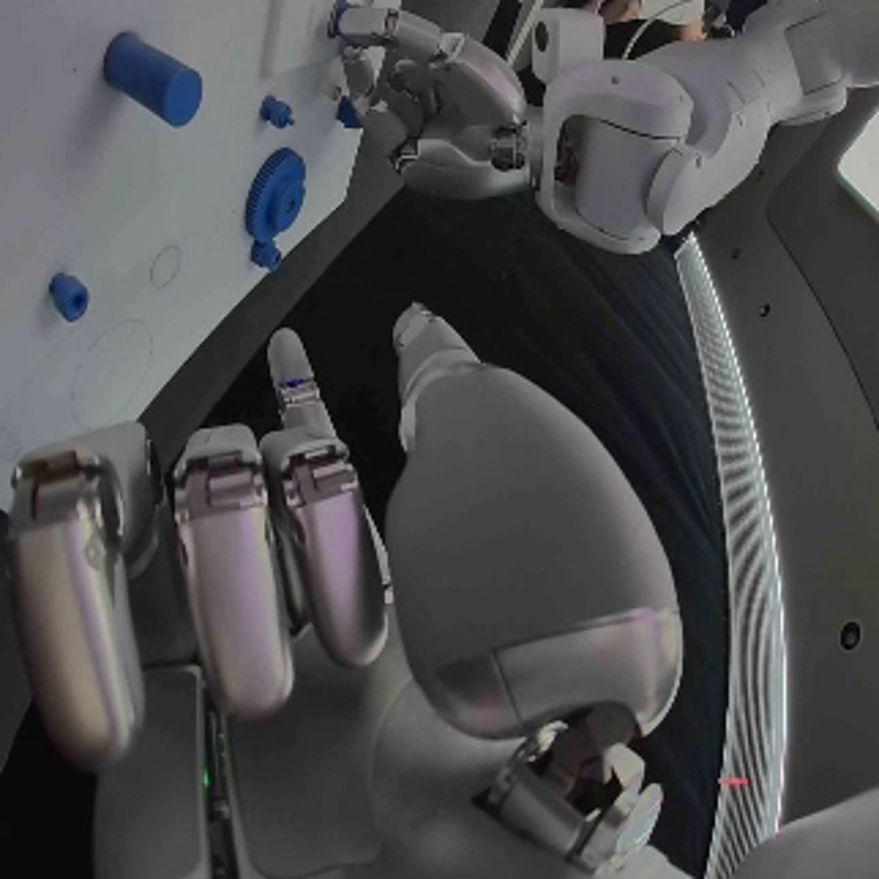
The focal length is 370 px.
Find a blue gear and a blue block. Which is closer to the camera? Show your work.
Blue gear: at (277, 197), depth ≈ 24.3 cm
Blue block: at (143, 75), depth ≈ 8.4 cm
Comparison: 8.4 < 24.3
Answer: blue block
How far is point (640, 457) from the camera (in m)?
1.089
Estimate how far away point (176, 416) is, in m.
0.292
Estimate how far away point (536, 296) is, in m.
1.212
